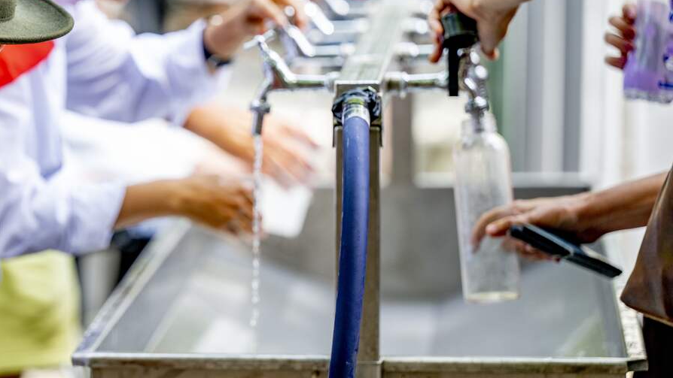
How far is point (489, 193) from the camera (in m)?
2.881
